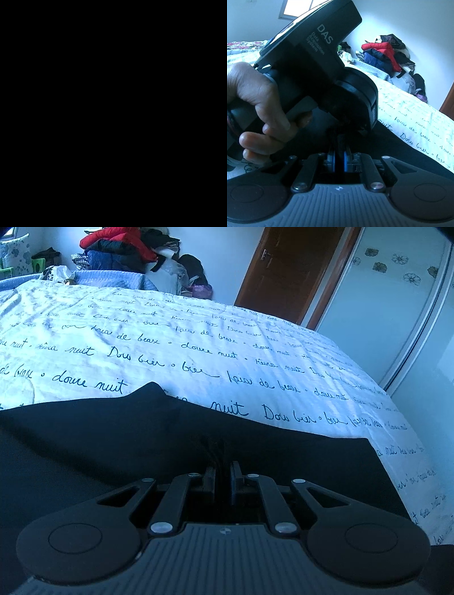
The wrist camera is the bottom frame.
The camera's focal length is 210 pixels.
depth margin the bed located at (198, 339) over the spot at pixel (114, 479) (m) ... 0.21
the spot at pixel (370, 420) rearward offset from the spot at pixel (87, 410) (m) ... 0.18
depth at the spot at pixel (337, 472) (m) ... 0.20
deeper object, the spot at pixel (268, 309) vs the spot at pixel (259, 274) ... spot at pixel (268, 309)
depth reading for the spot at pixel (274, 254) (m) ... 1.75
the spot at pixel (114, 479) → the bed located at (198, 339) length (m) ... 0.28
est. distance the spot at pixel (274, 254) to the spot at pixel (370, 420) (m) ... 2.30
